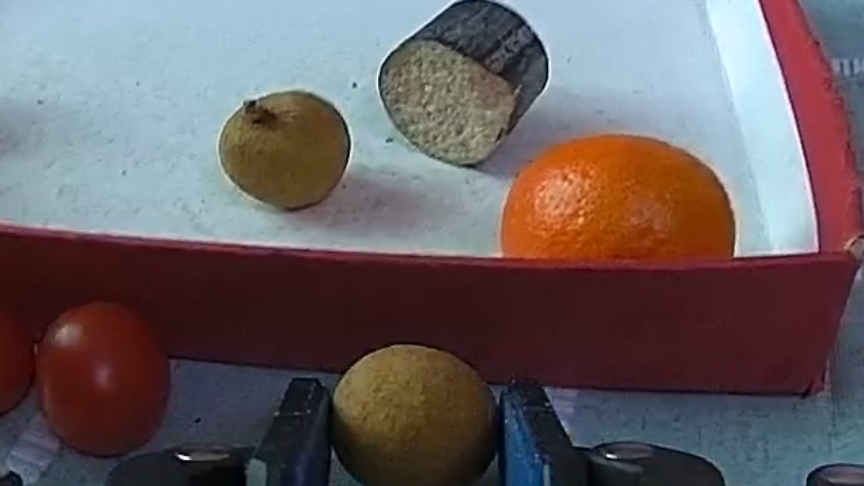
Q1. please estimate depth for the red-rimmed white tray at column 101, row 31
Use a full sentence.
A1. The photo places the red-rimmed white tray at column 101, row 31 at a depth of 323 mm.

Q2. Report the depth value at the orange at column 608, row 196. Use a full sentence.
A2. The orange at column 608, row 196 is at a depth of 183 mm.

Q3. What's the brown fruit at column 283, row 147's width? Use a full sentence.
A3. To grasp the brown fruit at column 283, row 147, the gripper must open about 29 mm.

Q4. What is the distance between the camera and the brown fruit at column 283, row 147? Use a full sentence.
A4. The distance from the camera to the brown fruit at column 283, row 147 is 230 mm.

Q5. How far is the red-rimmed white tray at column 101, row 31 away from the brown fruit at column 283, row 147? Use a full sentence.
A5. The distance separating the red-rimmed white tray at column 101, row 31 and the brown fruit at column 283, row 147 is roughly 125 mm.

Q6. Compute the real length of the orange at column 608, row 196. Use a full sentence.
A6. The longest side of the orange at column 608, row 196 is approximately 42 mm.

